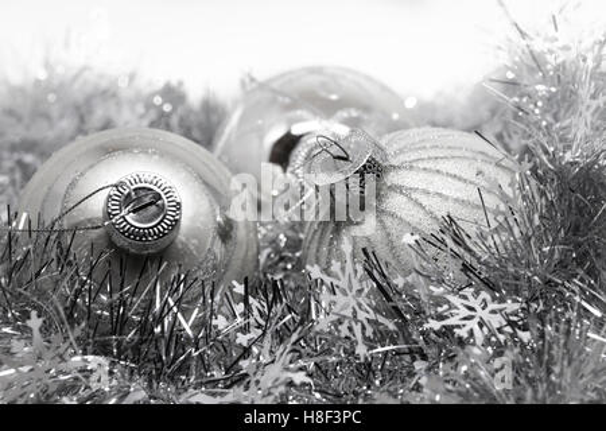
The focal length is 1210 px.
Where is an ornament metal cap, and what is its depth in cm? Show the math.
Pixel: (337, 155)
Edge pixels: (291, 162), (383, 150)
Apparent size = √((383 - 291)² + (162 - 150)²) = 93 px
Real size ≈ 2.6 cm
Depth = focal length · real size / apparent size = 1210 · 2.6 / 93 = 33.8 cm
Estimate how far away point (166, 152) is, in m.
0.37
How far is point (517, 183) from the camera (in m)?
0.33
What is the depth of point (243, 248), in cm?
37.0
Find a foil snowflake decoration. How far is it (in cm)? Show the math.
Pixel: (476, 317)
Edge pixels: (430, 319), (512, 317)
Apparent size = √((512 - 430)² + (319 - 317)²) = 82 px
Real size ≈ 2.1 cm
Depth = focal length · real size / apparent size = 1210 · 2.1 / 82 = 31.0 cm
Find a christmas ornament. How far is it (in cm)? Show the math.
Pixel: (144, 205)
Edge pixels: (37, 173), (255, 237)
Apparent size = √((255 - 37)² + (237 - 173)²) = 227 px
Real size ≈ 6.7 cm
Depth = focal length · real size / apparent size = 1210 · 6.7 / 227 = 35.7 cm
